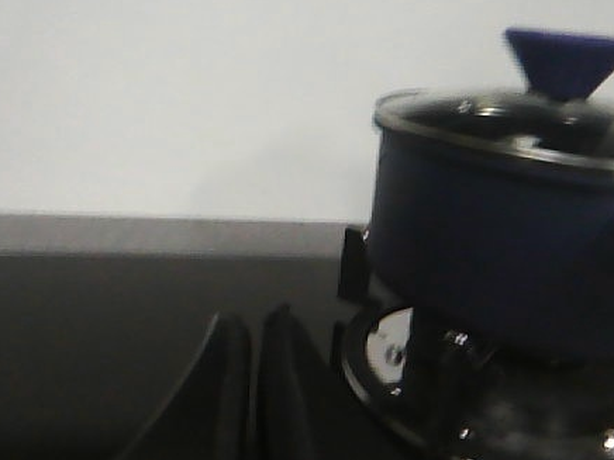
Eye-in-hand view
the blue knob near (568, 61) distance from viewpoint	30.9 cm
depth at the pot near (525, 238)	28.6 cm
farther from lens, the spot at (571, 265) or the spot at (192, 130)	the spot at (192, 130)
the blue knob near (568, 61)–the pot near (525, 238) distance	8.5 cm
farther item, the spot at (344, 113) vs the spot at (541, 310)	the spot at (344, 113)
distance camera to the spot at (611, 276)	28.2 cm
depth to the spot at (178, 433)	7.8 cm
